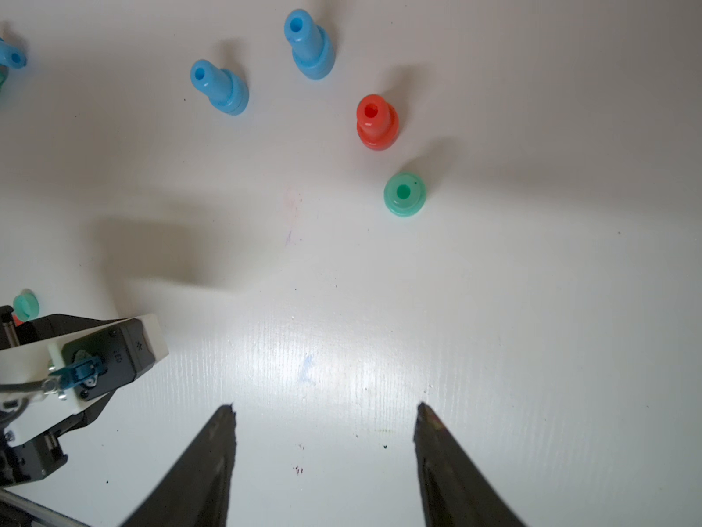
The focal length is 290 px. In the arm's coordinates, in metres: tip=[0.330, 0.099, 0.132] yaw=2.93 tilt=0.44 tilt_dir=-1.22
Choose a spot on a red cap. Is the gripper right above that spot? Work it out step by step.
Red cap: pixel (377, 117)
Where the gripper would land: (368, 316)
Offset right in the image ≈ 0.008 m
Offset up in the image ≈ 0.116 m
Image right, in the arm's axes = (cos(yaw), sin(yaw)) = (cos(2.93), sin(2.93)) = (-0.978, 0.210)
Image up, in the arm's axes = (-sin(yaw), cos(yaw)) = (-0.210, -0.978)
Move = offset right * image right + offset up * image up = 0.008 * (-0.978, 0.210) + 0.116 * (-0.210, -0.978) = (-0.032, -0.112) m
New position = tip + move = (0.330, 0.099) + (-0.032, -0.112) = (0.298, -0.013) m
Length of the move = sqrt((-0.032)^2 + (-0.112)^2) = 0.116 m
Lined up (within 0.02 m)? 0.116 >= 0.02, so no
